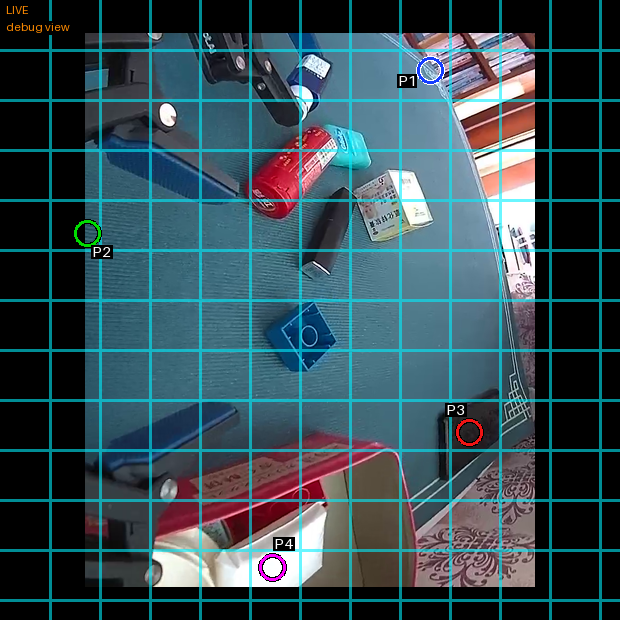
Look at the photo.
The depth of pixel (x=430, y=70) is 52 cm.
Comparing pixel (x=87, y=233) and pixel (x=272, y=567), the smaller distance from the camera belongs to pixel (x=272, y=567).
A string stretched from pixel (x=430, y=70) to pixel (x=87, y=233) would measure 71 cm.
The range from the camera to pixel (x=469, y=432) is 33 cm.
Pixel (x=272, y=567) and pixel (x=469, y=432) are 30 cm apart.
